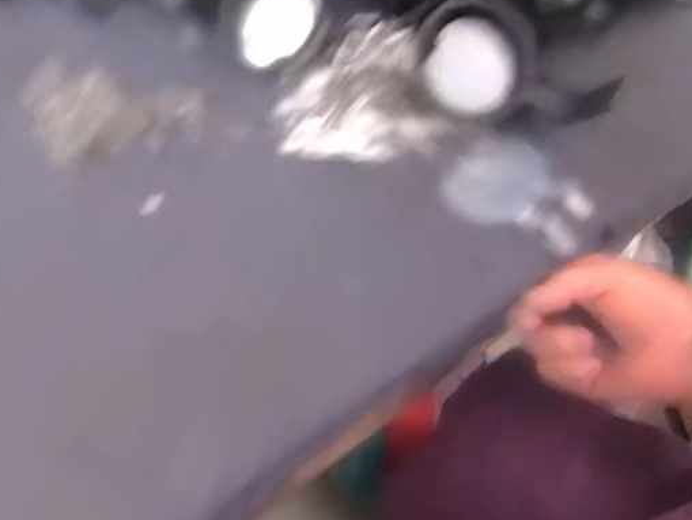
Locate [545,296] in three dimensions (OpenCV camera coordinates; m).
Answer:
(0.111, 0.020, 0.459)

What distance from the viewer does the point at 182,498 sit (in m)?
0.381

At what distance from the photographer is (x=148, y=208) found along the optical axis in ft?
1.506

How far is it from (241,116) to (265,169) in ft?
0.279

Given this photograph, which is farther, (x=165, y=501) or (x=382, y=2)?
(x=382, y=2)

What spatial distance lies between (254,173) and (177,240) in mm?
63

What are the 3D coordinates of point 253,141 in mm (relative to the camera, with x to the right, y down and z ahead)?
(-55, -71, 489)

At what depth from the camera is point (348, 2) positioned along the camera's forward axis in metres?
0.546

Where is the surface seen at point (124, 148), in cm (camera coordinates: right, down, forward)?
(-13.0, -6.5, 47.6)

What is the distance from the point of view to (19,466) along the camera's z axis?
379 millimetres

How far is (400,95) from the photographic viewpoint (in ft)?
1.732

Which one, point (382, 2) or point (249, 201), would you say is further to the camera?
point (382, 2)

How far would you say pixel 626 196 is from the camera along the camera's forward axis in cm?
51.0

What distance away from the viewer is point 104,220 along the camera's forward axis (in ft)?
1.475

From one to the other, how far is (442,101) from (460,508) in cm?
25.8

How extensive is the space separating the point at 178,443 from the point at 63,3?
0.326m

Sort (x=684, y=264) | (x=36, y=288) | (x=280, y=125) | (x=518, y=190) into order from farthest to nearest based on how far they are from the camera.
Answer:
(x=684, y=264)
(x=280, y=125)
(x=518, y=190)
(x=36, y=288)

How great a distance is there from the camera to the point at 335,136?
53.4 centimetres

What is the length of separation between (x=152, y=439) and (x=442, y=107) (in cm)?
27.8

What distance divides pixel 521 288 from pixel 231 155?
183 millimetres

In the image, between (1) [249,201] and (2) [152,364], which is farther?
(1) [249,201]

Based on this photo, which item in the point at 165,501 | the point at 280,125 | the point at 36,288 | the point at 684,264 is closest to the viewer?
the point at 165,501

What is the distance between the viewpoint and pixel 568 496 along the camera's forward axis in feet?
1.606
